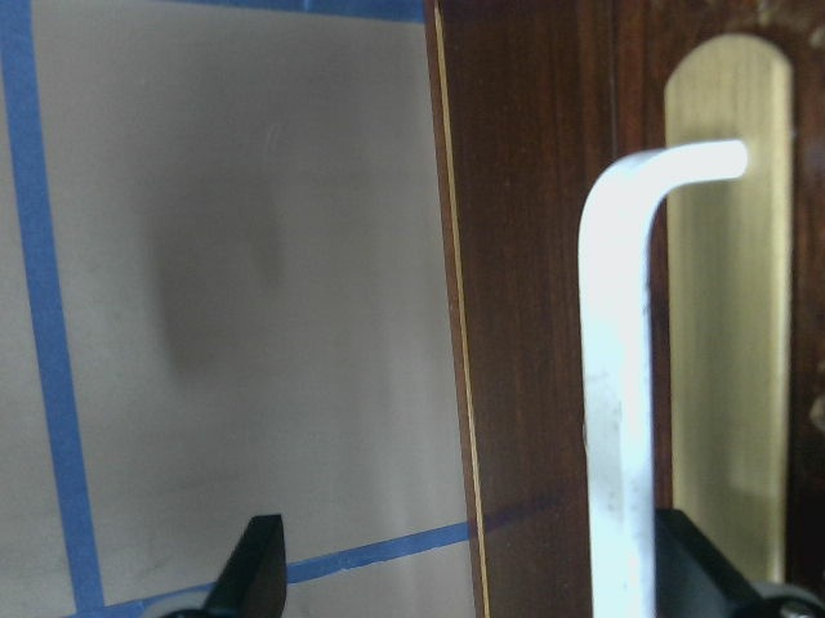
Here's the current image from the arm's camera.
Distance from the claw tips to the shut dark-brown wooden drawer near (542, 258) is estimated at 9 cm.
